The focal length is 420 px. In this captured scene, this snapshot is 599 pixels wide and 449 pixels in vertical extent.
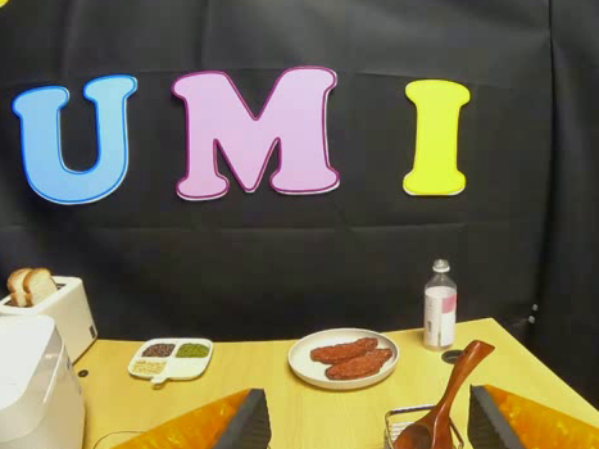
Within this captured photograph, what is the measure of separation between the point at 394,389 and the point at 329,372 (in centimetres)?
11.9

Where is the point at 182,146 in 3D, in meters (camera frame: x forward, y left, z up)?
(0.849, 0.256, 0.186)

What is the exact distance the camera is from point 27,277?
64.0 centimetres

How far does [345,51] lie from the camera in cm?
85.1

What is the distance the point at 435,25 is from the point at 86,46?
2.781 ft

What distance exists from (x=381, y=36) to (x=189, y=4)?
460 mm

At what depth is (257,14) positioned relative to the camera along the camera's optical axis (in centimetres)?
80.6

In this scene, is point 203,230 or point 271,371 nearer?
point 271,371

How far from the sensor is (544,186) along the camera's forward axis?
973 mm

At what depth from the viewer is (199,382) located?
2.234ft

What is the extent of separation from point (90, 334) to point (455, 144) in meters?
0.99

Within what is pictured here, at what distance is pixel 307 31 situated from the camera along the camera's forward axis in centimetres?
83.0

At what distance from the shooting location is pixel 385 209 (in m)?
0.93

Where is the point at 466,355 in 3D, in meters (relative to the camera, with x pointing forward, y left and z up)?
(0.425, -0.187, -0.176)

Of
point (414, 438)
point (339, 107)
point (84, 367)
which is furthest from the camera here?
point (339, 107)

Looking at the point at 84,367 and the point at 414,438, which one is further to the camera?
the point at 84,367

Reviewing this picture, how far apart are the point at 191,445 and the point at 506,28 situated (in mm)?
1196

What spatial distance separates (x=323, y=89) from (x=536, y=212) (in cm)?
67.9

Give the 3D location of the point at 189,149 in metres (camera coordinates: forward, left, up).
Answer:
(0.849, 0.241, 0.179)

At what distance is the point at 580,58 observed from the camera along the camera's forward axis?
2.702ft

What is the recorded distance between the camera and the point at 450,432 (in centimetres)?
38.9

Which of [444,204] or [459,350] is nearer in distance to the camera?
[459,350]

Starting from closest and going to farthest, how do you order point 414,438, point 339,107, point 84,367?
1. point 414,438
2. point 84,367
3. point 339,107
